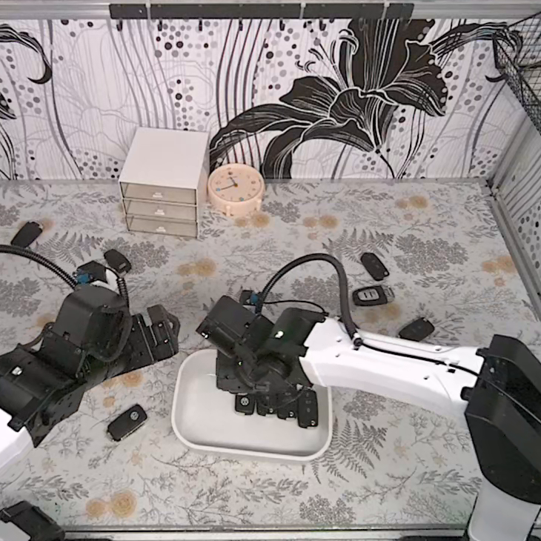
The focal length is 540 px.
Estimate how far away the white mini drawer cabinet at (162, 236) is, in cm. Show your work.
Edge pixels: (127, 232), (198, 239)
Real span ≈ 15.5 cm
Apparent span = √((198 - 127)² + (239 - 232)²) = 71 px
Distance from the camera = focal length · real span / apparent span = 540 · 15.5 / 71 = 117.9 cm
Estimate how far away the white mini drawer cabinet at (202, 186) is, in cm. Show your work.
Edge pixels: (198, 239), (207, 133)
Real span ≈ 22.1 cm
Apparent span = √((207 - 198)² + (239 - 133)²) = 106 px
Distance from the camera = focal length · real span / apparent span = 540 · 22.1 / 106 = 112.6 cm
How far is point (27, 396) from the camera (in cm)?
50.6
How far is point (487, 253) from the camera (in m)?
1.109
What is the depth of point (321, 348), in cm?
58.2
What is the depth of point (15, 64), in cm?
104.0
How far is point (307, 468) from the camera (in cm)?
84.1
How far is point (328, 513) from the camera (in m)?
0.800
